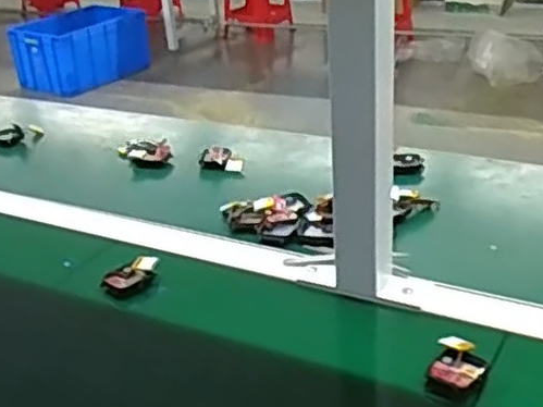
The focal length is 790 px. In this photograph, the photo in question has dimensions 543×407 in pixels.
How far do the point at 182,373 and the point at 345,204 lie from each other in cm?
20.7

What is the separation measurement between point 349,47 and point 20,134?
2.077 ft

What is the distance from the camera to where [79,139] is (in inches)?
41.91

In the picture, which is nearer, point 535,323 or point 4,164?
point 535,323

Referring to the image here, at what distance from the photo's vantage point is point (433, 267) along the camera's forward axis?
775 millimetres

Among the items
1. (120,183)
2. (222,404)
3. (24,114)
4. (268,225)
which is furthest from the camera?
(24,114)

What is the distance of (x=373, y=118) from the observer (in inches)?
24.32

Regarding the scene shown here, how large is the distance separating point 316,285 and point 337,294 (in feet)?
0.071

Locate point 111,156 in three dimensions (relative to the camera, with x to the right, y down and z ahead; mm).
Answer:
(-206, -61, 1007)

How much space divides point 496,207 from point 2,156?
0.647 meters

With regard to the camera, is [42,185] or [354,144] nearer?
[354,144]

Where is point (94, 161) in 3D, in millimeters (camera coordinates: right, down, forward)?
(-228, -54, 1005)

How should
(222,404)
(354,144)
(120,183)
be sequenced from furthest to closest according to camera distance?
(120,183)
(222,404)
(354,144)

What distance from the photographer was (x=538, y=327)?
2.088ft

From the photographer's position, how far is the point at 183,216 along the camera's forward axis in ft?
3.162

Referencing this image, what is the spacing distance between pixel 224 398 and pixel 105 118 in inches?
22.42

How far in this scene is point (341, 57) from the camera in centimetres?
60.9

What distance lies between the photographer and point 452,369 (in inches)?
22.97

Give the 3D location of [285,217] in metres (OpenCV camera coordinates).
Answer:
(0.015, 0.014, 0.811)

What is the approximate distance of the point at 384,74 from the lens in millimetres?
610

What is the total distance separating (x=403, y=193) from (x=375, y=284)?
0.626 feet

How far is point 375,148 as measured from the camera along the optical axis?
2.073 feet

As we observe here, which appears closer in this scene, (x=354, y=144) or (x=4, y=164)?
(x=354, y=144)
